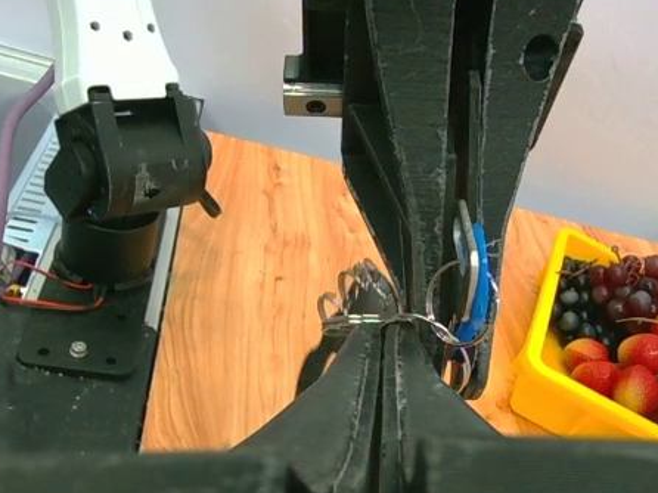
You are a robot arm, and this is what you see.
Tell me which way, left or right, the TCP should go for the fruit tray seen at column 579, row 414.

right

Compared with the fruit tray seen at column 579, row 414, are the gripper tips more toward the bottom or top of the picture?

top

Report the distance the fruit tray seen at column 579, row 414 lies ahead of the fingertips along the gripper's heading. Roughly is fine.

0.14 meters

